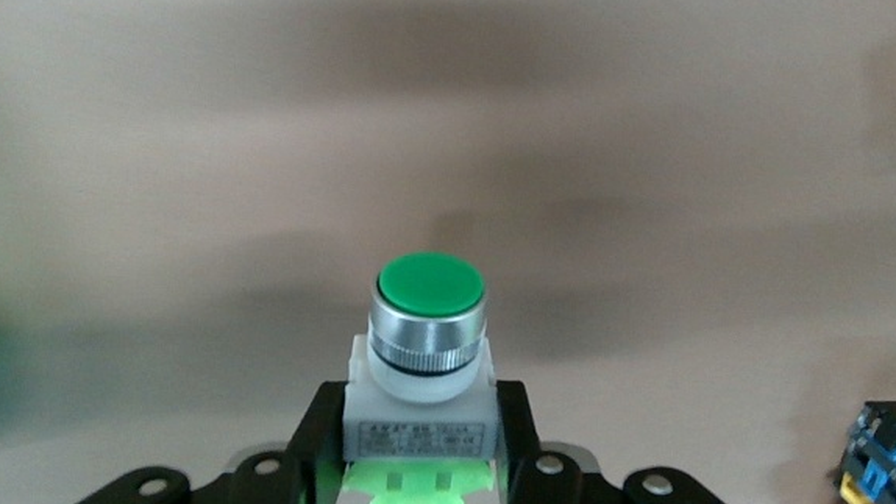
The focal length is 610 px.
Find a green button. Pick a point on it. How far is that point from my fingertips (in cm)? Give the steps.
Where the fingertips would meet: at (421, 416), depth: about 16.4 cm
Green button: at (431, 286), depth: about 14.0 cm
Ahead = object depth - fingertip depth = 14.0 - 16.4 = -2.4 cm
Right of the fingertips: about 0.4 cm
Down from the fingertips: about -4.0 cm
Distance = sqrt(ahead^2 + right^2 + down^2) = sqrt((-2.4)^2 + 0.4^2 + (-4.0)^2) = 4.7 cm
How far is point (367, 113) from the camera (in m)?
0.174
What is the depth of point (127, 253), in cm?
18.3
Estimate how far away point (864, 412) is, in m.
0.242
